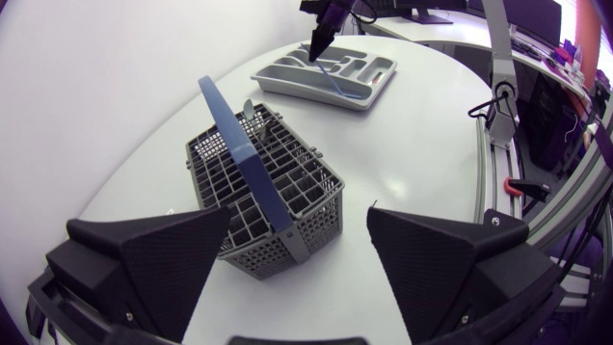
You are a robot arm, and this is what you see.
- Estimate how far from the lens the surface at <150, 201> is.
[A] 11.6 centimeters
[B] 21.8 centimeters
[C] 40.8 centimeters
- [C] 40.8 centimeters
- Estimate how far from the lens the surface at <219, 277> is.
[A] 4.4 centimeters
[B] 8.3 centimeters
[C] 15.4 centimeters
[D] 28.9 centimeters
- [D] 28.9 centimeters
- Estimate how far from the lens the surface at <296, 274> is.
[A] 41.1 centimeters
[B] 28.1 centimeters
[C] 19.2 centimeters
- [B] 28.1 centimeters
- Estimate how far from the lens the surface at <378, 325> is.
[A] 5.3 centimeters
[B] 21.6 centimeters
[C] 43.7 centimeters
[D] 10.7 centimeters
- [B] 21.6 centimeters
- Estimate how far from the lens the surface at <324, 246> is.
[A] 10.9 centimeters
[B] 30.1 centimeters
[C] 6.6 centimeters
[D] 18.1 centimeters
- [B] 30.1 centimeters
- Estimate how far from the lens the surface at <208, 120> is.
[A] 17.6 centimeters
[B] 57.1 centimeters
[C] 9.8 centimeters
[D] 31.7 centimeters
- [B] 57.1 centimeters
